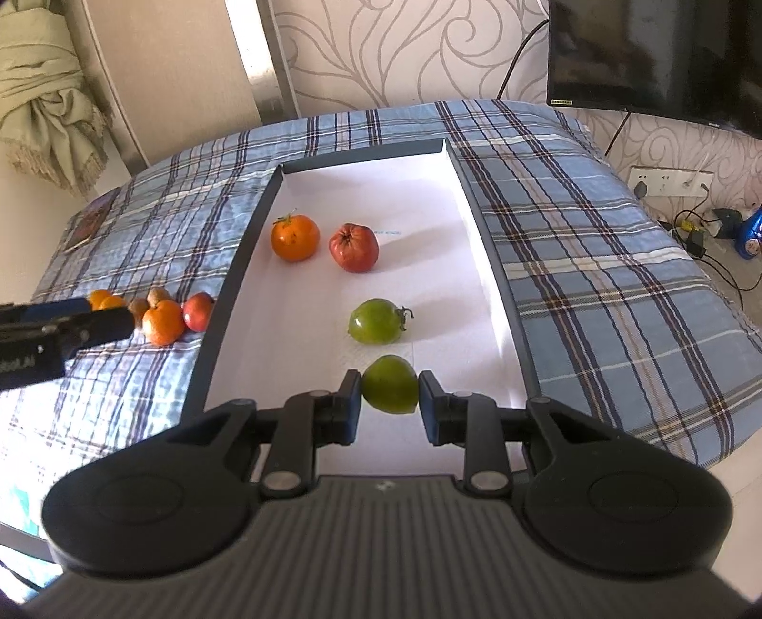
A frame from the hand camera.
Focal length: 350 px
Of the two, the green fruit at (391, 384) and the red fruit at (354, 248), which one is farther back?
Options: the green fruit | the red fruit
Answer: the red fruit
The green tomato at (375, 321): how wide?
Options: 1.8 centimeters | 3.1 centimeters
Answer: 3.1 centimeters
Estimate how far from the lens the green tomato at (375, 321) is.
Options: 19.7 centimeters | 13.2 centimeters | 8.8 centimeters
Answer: 19.7 centimeters
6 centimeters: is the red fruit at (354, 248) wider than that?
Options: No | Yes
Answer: No
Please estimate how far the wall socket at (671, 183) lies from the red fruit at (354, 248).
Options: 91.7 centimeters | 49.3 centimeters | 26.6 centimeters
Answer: 91.7 centimeters
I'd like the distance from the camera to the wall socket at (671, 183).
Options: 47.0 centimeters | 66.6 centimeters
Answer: 66.6 centimeters
